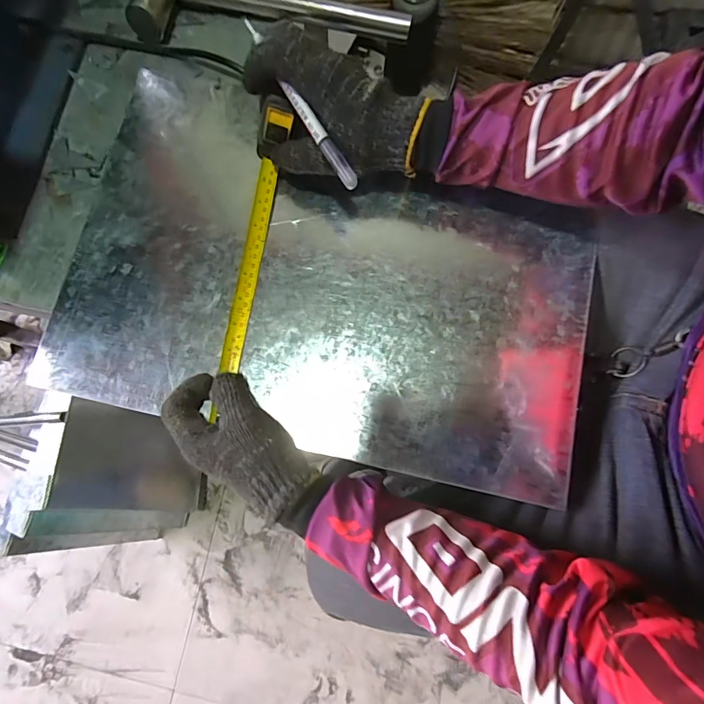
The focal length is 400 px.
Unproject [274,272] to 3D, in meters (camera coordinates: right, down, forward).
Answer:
(-0.076, -0.077, 0.397)

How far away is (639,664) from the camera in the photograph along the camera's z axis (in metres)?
0.21

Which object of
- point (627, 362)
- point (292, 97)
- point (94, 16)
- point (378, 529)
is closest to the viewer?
point (378, 529)

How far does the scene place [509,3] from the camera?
95.8 cm

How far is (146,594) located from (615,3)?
1.79 m

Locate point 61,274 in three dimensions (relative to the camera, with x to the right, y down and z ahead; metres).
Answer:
(-0.289, -0.077, 0.392)

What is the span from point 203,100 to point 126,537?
2.442ft

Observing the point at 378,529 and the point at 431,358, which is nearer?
the point at 378,529

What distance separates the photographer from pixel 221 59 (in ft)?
1.43

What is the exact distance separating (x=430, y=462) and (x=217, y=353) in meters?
0.22

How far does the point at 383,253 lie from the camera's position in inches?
15.89

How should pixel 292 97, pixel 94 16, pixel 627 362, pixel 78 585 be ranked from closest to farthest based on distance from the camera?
pixel 292 97 → pixel 627 362 → pixel 94 16 → pixel 78 585

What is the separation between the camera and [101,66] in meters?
0.44

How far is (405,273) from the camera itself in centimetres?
39.8

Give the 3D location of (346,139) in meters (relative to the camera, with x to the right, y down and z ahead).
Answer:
(-0.006, -0.181, 0.356)

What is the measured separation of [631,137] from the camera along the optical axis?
1.010ft

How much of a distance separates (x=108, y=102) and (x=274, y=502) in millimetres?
460

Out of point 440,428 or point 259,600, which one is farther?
point 259,600

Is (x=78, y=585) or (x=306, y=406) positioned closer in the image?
(x=306, y=406)

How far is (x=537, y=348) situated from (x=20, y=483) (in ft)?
2.45

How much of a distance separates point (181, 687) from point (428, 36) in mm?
1482

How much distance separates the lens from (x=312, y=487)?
32.0 centimetres

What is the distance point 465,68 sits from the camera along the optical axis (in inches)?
41.37
